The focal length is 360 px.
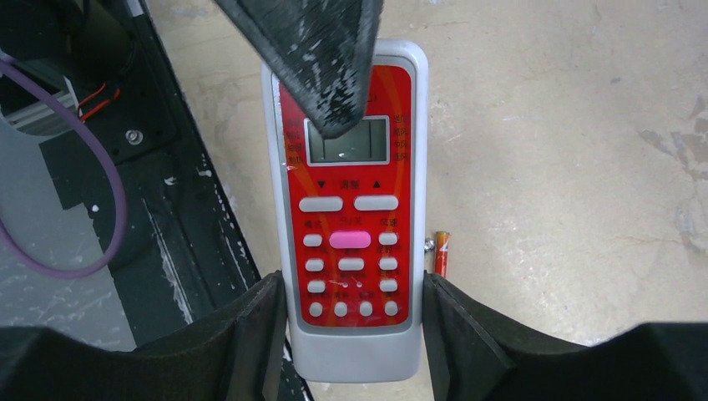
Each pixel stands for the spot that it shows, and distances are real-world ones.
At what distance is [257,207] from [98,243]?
0.136 meters

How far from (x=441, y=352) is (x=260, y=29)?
0.314 feet

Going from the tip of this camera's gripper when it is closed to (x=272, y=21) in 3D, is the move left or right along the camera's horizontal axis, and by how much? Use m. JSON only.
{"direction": "left", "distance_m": 0.017}

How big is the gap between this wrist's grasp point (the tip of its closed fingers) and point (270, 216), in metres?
0.185

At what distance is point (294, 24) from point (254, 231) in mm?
256

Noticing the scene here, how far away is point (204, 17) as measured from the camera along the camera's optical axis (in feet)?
1.114

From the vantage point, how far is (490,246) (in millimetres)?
315

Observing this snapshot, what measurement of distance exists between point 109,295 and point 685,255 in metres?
0.496

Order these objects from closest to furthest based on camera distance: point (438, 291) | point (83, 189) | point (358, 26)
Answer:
1. point (358, 26)
2. point (438, 291)
3. point (83, 189)

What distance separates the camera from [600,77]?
0.337m

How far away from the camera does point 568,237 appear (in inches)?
12.47

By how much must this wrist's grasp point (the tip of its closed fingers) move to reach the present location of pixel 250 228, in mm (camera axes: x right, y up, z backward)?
(-94, 6, -166)

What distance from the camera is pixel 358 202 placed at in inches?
4.80

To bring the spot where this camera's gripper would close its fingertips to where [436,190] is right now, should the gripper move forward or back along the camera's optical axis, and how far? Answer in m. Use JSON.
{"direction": "forward", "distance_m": 0.172}

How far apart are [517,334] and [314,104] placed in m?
0.068

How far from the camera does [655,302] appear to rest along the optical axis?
31.0 cm

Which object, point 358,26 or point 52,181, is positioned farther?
point 52,181

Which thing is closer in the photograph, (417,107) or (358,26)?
(358,26)

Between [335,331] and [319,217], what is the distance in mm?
46

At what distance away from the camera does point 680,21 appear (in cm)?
34.6

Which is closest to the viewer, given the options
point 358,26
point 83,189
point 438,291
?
point 358,26

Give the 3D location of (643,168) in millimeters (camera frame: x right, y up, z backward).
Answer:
(257, 34, -326)

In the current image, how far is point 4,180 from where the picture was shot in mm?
308

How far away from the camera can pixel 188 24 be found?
0.338 metres

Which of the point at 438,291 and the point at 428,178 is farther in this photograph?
the point at 428,178

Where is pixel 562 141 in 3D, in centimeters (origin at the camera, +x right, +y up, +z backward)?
(18.4, 5.8, -32.8)

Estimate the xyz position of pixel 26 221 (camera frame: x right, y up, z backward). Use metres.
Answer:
(-0.284, -0.014, -0.304)
